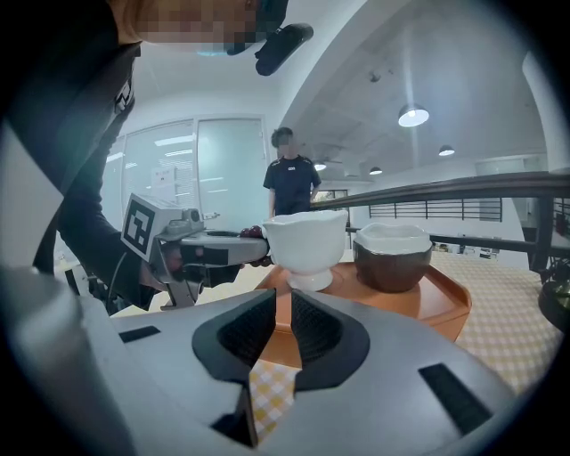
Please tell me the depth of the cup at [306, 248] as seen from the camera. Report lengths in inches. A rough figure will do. 5 inches.
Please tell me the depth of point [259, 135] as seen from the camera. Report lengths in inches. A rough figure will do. 64 inches.
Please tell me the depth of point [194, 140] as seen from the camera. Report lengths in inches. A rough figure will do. 53 inches.
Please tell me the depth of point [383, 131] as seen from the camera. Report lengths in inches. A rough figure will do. 116 inches.
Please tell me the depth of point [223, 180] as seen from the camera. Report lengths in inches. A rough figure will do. 60 inches.
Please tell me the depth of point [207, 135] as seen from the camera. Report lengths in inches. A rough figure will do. 55 inches.
